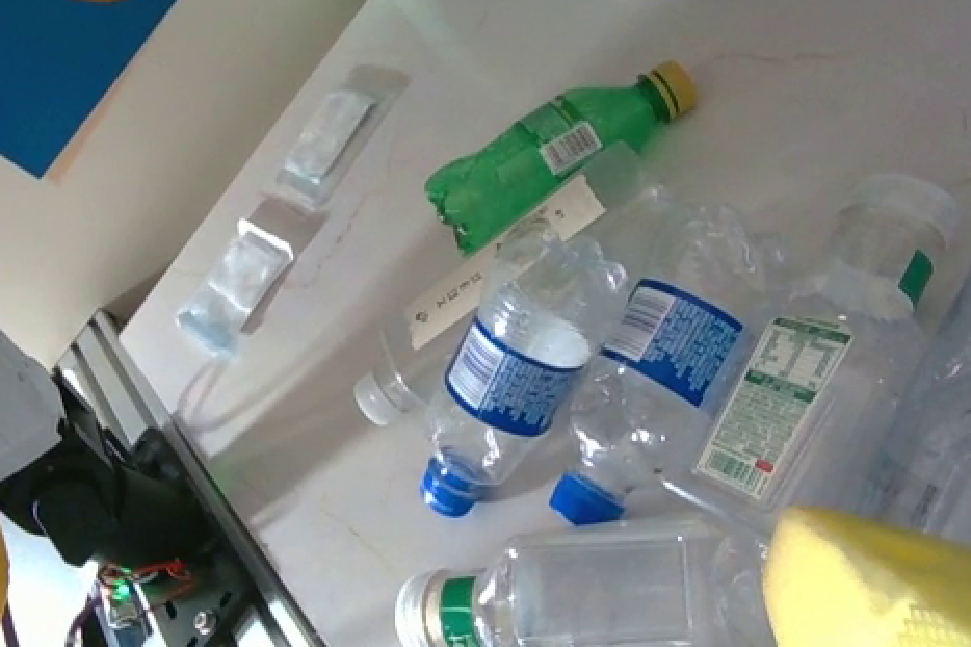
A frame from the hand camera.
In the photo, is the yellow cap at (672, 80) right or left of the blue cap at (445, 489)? right
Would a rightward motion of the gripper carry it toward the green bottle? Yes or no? yes
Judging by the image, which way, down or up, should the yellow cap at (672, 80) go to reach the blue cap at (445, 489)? down
